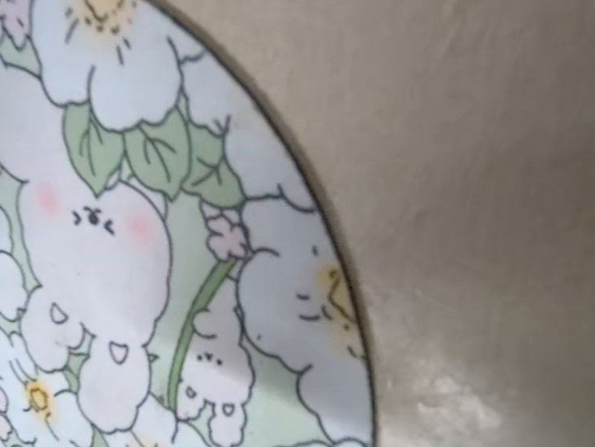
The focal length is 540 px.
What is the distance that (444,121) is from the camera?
0.294 ft

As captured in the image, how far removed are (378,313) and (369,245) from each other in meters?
0.012

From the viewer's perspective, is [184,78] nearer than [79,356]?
Yes

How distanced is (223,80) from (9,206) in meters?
0.080

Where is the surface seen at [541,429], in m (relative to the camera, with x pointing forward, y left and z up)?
(0.092, -0.040, -0.032)

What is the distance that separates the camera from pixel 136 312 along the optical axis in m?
0.130

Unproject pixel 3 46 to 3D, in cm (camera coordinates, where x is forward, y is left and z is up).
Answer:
(13.1, 7.4, 4.1)

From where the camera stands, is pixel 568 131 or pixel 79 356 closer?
pixel 568 131

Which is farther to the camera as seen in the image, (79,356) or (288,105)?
(79,356)

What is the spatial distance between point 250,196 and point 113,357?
2.47 inches

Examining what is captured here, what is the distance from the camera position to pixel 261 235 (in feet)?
0.356

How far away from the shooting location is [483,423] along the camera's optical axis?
0.096 meters

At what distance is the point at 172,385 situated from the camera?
0.129 meters

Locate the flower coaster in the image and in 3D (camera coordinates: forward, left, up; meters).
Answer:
(124, 296), at (0.131, 0.044, -0.017)

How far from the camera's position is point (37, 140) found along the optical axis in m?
0.133

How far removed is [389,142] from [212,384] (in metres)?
0.066

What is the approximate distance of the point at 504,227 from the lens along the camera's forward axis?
0.088 m

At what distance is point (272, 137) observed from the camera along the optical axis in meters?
0.103
